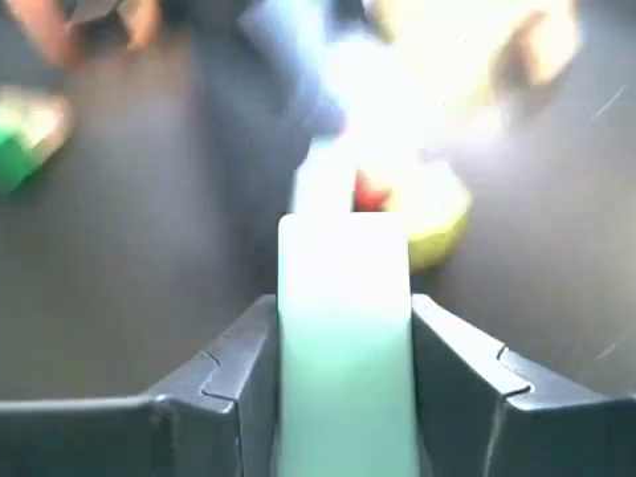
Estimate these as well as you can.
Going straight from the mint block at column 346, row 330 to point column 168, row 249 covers 0.18 metres.
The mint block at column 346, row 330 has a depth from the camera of 0.09 metres.
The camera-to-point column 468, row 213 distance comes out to 0.27 metres.
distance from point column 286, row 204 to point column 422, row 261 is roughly 0.09 metres
